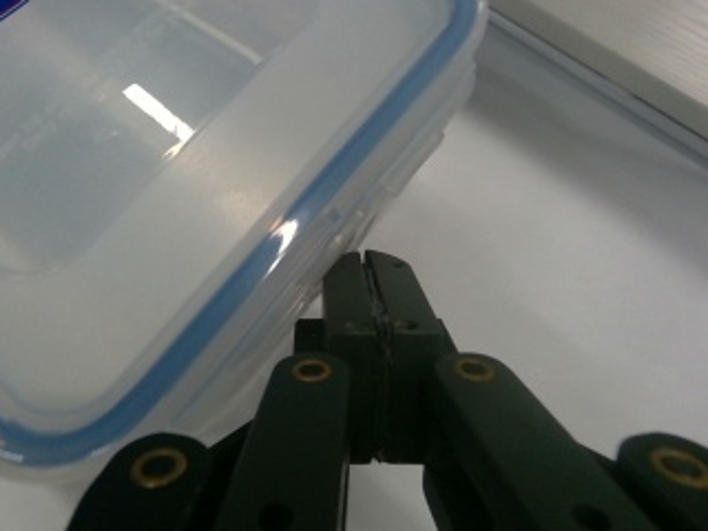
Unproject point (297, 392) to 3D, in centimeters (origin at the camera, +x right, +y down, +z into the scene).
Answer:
(-0.8, 1.8, 6.7)

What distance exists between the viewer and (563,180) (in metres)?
0.164

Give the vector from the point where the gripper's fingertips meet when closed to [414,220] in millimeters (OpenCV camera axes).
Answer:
(18, -21, 45)

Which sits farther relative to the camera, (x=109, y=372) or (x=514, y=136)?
(x=514, y=136)

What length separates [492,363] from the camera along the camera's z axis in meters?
0.075

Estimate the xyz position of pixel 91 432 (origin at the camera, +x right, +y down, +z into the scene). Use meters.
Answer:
(-0.061, 0.039, 0.108)

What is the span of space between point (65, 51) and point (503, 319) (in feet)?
0.591

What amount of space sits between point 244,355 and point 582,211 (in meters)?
0.117

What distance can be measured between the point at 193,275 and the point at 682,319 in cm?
14.8

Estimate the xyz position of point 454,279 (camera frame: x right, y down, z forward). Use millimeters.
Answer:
(31, 4, 152)

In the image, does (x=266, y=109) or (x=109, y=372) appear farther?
(x=266, y=109)

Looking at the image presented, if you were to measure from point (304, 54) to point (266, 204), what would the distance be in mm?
62

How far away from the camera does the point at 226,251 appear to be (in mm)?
145

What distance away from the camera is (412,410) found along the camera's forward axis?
0.260 feet

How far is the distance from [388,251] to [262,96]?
0.236ft

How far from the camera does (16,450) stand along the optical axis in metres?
0.108

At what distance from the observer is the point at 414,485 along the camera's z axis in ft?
0.433

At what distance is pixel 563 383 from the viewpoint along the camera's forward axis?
0.472 ft

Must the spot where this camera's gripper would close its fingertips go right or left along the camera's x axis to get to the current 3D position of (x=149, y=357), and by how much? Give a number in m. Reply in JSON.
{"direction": "left", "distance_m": 0.056}

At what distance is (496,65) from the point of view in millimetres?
178

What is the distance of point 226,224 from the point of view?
149mm

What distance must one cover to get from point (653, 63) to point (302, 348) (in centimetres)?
15.1

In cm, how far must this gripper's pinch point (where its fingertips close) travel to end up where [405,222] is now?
5.2

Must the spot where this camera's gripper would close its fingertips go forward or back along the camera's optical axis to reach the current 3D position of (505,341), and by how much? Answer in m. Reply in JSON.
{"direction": "forward", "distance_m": 0.034}
